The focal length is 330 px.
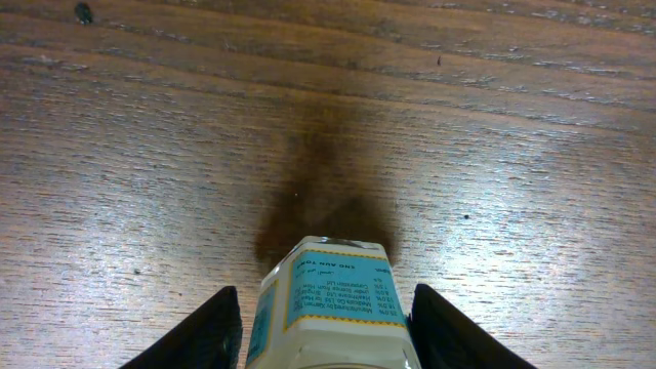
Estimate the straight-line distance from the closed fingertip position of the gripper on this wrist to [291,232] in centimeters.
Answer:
2.2

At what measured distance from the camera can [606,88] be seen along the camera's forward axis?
0.263 feet

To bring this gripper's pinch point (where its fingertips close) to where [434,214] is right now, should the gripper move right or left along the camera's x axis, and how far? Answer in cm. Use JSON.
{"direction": "right", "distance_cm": 3.1}

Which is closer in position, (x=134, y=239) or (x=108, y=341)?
(x=134, y=239)

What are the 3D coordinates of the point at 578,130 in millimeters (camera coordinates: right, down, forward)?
(64, -14, 85)

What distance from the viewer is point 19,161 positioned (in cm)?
8.6

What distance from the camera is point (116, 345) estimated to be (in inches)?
4.74

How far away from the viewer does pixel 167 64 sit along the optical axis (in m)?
0.076

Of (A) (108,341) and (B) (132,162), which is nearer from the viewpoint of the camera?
(B) (132,162)

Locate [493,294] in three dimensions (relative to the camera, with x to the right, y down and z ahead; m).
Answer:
(0.056, 0.037, 0.111)

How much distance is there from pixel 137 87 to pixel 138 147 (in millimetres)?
15

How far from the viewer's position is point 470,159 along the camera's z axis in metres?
0.088

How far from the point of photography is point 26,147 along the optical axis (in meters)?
0.085

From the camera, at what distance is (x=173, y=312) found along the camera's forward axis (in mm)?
113

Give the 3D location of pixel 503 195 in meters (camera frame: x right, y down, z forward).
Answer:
(0.049, 0.003, 0.093)

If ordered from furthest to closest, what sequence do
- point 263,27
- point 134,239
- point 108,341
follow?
point 108,341
point 134,239
point 263,27

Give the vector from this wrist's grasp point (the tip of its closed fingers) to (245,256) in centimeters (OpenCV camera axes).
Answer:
(-2.5, -1.2, 0.7)

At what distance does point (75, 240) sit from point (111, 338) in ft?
0.144

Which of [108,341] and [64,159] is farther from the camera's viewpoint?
[108,341]

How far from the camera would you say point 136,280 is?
0.347 ft

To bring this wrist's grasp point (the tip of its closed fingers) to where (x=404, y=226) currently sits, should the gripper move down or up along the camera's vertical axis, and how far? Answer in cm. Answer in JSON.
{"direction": "up", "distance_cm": 2.2}

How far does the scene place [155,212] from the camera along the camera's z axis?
94 millimetres

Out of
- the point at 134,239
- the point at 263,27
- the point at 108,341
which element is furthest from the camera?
the point at 108,341

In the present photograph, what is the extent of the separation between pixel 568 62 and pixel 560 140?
0.020m

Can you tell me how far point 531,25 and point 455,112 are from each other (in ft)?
0.080

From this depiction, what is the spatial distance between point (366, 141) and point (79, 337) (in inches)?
4.85

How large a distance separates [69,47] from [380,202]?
84 millimetres
